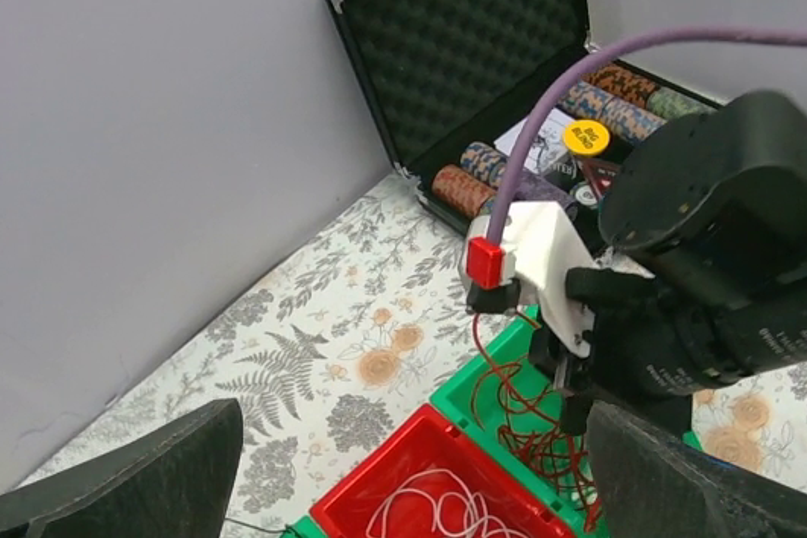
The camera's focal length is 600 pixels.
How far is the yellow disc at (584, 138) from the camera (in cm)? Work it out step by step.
Physical size ~ 4.8 cm
Edge pixels: (564, 138), (610, 138)
Apparent size = 610 - 564 = 46 px
Distance = focal length * physical size / apparent size = 600 * 4.8 / 46 = 62.6 cm
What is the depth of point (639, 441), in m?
0.117
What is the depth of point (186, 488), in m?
0.116
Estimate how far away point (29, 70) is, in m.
0.397
